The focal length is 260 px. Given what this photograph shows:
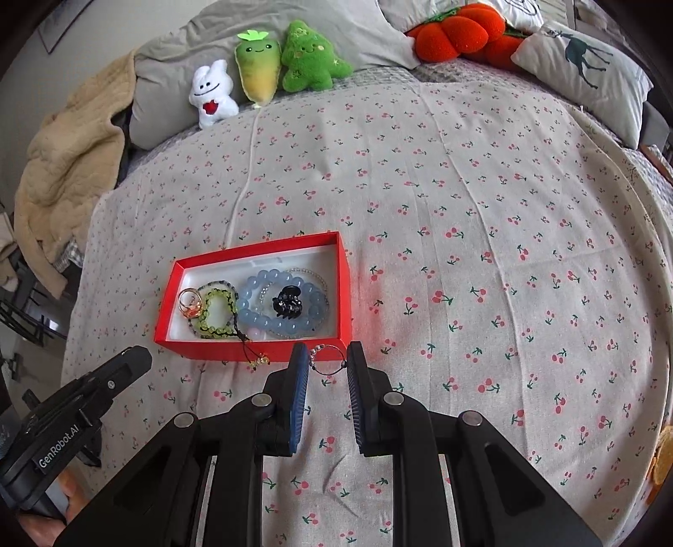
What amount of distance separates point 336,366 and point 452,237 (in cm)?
16.7

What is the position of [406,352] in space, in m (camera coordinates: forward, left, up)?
(0.193, -0.061, -0.054)

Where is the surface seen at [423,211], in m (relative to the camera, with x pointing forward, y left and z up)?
(0.253, -0.100, 0.076)

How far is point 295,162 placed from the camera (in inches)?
13.66

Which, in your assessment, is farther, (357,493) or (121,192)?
(121,192)

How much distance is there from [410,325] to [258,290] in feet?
0.44

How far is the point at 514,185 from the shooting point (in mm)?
245

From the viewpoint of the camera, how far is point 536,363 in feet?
0.51

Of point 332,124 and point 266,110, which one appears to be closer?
point 332,124

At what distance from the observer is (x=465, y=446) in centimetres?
5.5

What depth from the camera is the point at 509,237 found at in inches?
8.47

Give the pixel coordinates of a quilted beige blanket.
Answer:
(63, 177)

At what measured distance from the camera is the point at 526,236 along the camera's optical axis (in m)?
0.21

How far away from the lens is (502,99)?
11.08 inches

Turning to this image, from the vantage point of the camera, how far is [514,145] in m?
0.27

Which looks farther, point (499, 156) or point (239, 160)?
point (239, 160)

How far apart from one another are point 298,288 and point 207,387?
0.14 metres

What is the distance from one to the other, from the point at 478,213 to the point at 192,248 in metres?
0.36
